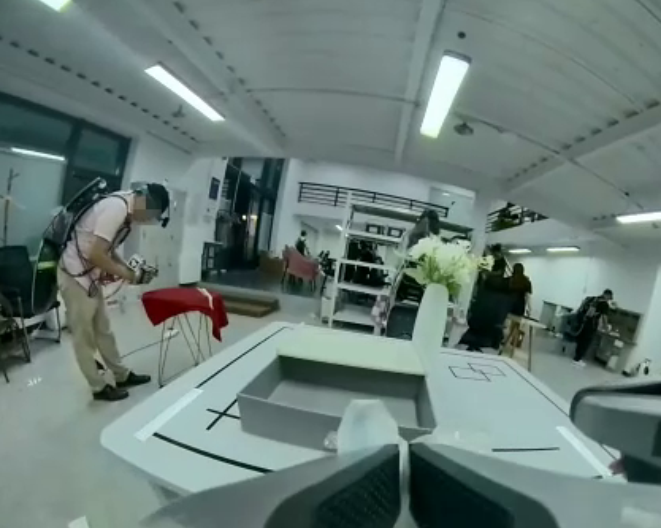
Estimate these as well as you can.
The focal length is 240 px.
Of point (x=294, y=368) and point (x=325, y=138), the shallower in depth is point (x=294, y=368).
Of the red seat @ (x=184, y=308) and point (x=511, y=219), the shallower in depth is the red seat @ (x=184, y=308).
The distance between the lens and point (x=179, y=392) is 0.32 metres.
